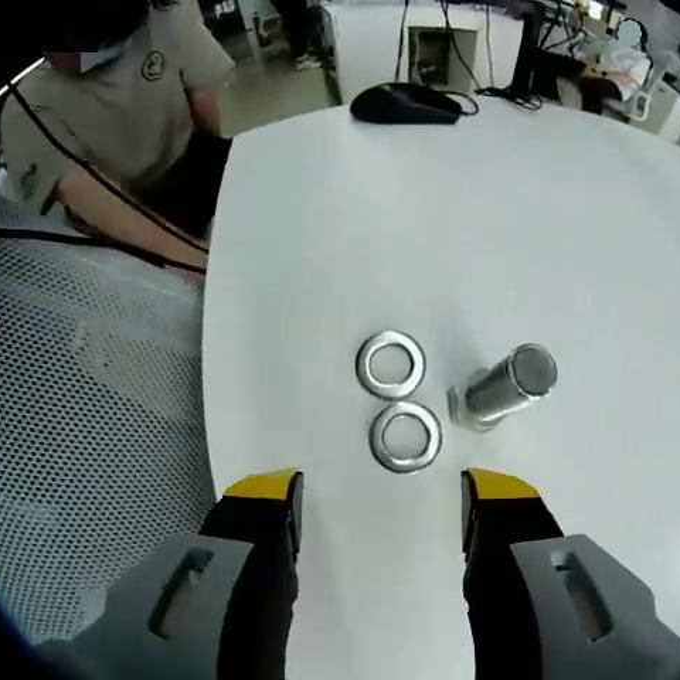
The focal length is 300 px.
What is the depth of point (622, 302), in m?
0.158
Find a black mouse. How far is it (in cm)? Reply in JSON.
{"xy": [390, 102], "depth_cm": 22.3}
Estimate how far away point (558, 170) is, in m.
0.209
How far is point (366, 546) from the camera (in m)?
0.125
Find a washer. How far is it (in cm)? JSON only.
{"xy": [390, 339], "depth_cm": 16.2}
